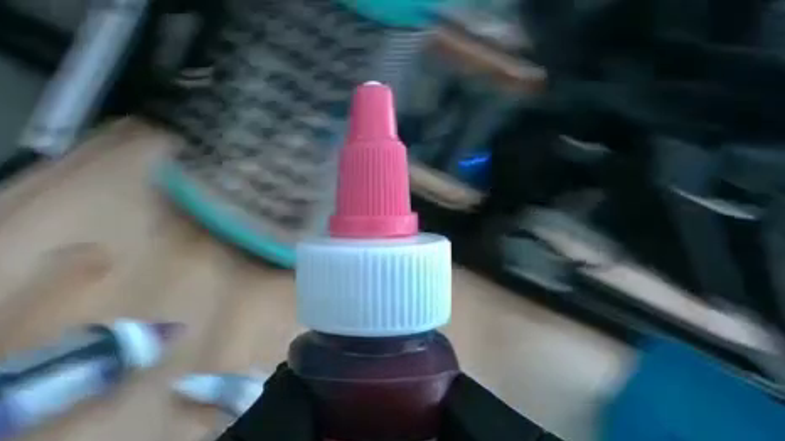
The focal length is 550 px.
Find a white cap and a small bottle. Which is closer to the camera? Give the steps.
White cap: pixel (373, 283), depth ≈ 8.5 cm
Small bottle: pixel (24, 389), depth ≈ 23.9 cm
Depths: 8.5 < 23.9
Closer to the camera: white cap
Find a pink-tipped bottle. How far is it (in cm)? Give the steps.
Pixel: (373, 361)
Endpoints: (291, 345), (448, 342)
Span in the image = √((448 − 291)² + (345 − 342)²) = 157 px
Real span ≈ 2.7 cm
Depth = focal length × real span / span in the image = 550 × 2.7 / 157 = 9.5 cm
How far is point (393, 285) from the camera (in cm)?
8.5
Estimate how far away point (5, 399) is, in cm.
23.3
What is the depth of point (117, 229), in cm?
38.6
